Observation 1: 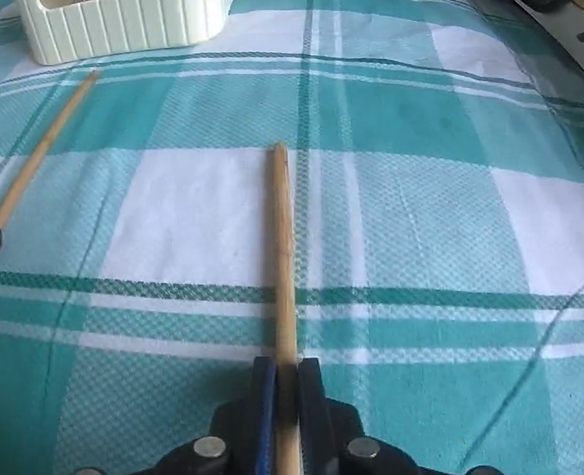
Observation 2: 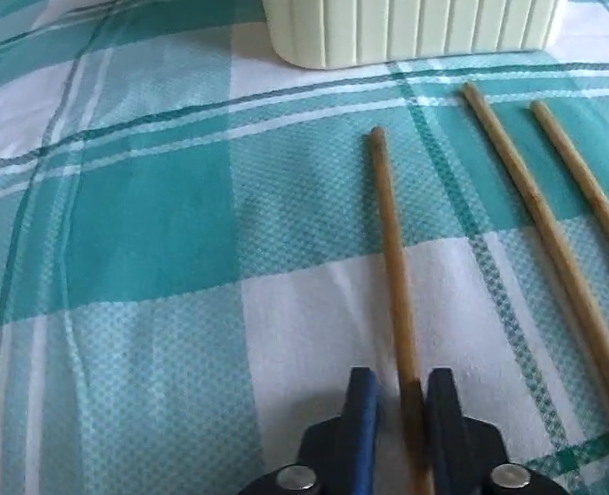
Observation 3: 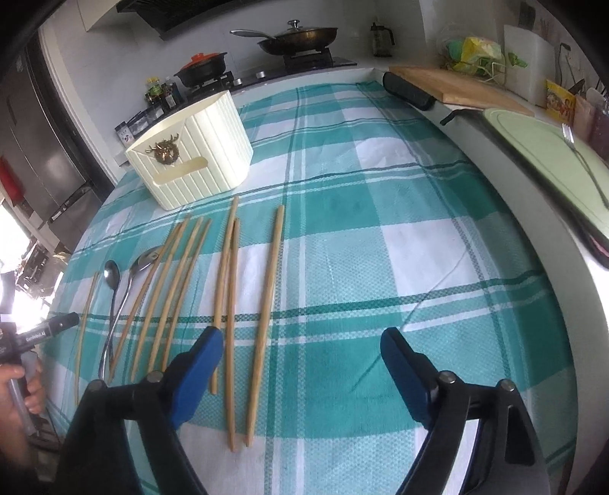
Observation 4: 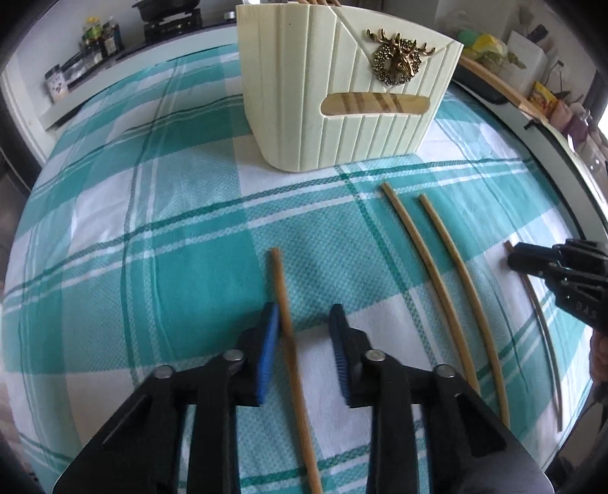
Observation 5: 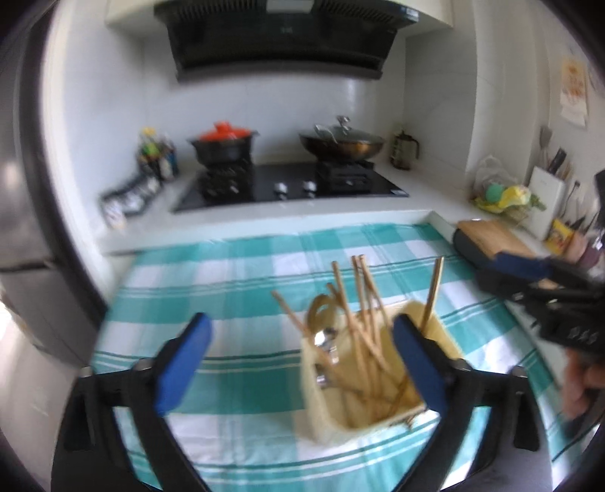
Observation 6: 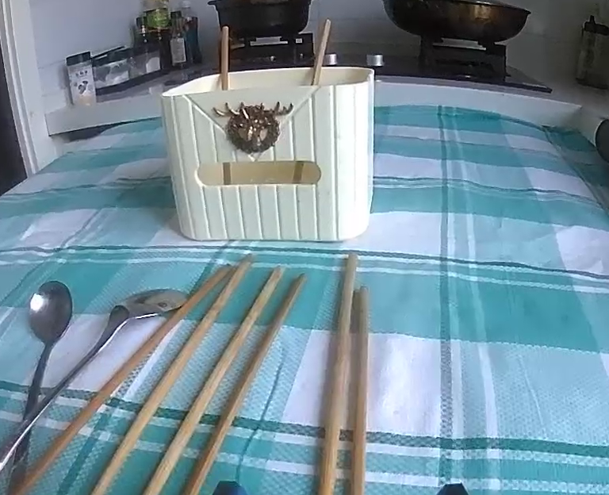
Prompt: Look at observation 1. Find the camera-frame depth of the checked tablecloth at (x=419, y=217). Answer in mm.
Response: 166

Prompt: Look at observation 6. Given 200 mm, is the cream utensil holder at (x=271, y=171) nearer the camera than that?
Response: no

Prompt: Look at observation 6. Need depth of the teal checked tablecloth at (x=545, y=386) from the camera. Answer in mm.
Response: 229

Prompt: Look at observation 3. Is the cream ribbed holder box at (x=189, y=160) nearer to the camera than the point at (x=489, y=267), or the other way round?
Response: point at (x=489, y=267)

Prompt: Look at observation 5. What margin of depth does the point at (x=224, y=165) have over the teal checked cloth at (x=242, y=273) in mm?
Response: 236

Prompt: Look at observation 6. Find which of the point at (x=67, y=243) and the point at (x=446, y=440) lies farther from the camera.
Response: point at (x=67, y=243)

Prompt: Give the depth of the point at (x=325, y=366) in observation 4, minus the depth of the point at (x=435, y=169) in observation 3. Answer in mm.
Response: -129

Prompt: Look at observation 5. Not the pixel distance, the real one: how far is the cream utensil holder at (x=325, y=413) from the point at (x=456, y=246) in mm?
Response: 564

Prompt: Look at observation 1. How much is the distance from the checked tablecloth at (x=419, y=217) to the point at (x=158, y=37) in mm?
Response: 215

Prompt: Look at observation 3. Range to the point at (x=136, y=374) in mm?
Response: 173

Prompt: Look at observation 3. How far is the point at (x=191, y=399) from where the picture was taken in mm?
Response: 71

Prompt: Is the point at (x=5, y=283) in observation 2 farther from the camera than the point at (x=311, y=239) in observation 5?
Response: no

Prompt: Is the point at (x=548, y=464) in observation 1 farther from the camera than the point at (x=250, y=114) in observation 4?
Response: no

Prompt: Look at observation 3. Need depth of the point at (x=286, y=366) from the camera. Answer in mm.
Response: 159

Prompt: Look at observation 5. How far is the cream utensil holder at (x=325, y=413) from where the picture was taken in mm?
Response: 162

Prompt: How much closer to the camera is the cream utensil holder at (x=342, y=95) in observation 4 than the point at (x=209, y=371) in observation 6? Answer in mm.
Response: 136

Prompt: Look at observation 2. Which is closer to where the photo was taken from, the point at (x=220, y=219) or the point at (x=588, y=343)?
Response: point at (x=588, y=343)

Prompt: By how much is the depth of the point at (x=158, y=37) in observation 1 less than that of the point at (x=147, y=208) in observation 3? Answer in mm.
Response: 117

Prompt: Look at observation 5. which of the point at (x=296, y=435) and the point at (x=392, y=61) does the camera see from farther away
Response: point at (x=392, y=61)

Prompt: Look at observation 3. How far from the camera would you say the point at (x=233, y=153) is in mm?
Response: 282

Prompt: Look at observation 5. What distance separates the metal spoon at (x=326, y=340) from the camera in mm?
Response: 225

